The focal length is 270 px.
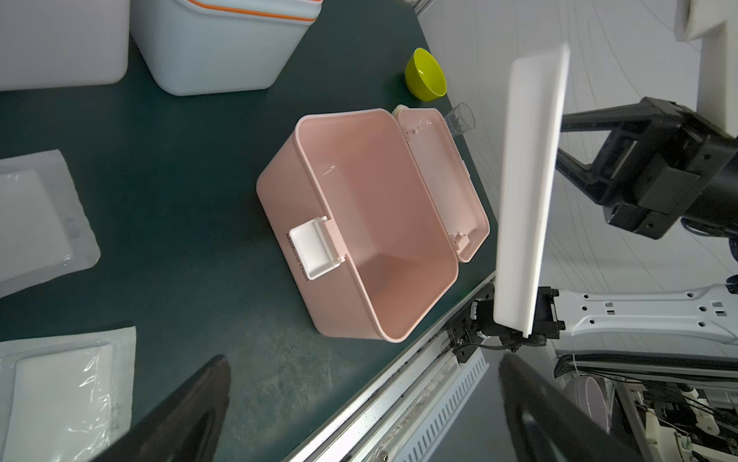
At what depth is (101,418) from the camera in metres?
0.209

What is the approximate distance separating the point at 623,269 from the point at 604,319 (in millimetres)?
295

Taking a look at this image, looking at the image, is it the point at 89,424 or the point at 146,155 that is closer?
the point at 89,424

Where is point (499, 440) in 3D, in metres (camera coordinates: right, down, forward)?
(0.233, 0.350, 0.511)

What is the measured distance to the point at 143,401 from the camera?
0.227 m

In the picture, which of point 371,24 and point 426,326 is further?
point 371,24

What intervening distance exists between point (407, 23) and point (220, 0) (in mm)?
641

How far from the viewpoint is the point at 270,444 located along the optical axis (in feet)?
0.916

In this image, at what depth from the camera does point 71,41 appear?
0.204 metres

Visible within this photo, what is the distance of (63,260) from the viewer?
21.3 cm

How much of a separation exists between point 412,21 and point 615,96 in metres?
0.506

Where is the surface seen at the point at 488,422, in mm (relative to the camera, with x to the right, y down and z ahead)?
(212, 317, 504)

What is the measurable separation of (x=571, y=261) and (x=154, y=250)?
827 mm

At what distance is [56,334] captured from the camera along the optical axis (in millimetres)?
204

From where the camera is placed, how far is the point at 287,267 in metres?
0.334

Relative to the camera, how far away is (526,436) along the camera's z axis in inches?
3.38

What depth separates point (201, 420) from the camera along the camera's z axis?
0.081 meters

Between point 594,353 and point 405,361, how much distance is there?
0.600 metres

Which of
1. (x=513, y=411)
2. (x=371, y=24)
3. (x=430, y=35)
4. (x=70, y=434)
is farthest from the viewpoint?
(x=430, y=35)

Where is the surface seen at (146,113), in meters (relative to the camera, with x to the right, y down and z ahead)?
(-0.230, -0.114, 0.275)

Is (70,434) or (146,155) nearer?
(70,434)

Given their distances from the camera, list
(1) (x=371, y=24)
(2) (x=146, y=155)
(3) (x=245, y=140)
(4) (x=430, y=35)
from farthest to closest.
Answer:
(4) (x=430, y=35)
(1) (x=371, y=24)
(3) (x=245, y=140)
(2) (x=146, y=155)

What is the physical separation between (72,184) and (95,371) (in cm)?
14.4
